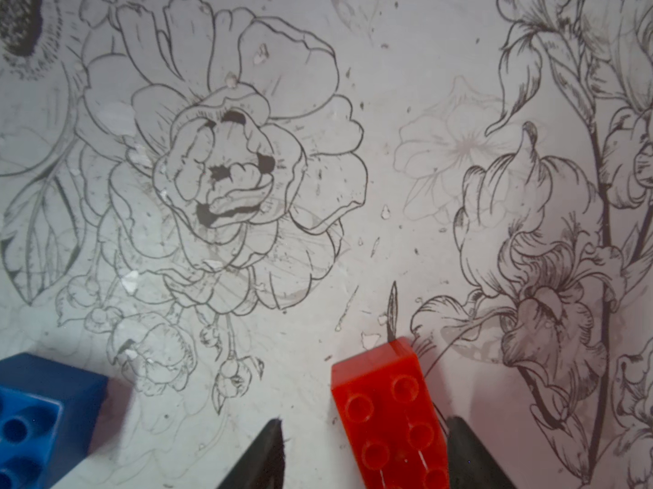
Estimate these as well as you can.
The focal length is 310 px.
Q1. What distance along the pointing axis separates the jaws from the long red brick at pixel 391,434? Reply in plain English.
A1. That'd be 0.3 inches.

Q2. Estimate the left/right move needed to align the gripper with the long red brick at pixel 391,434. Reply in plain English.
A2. Close to 0.3 inches right.

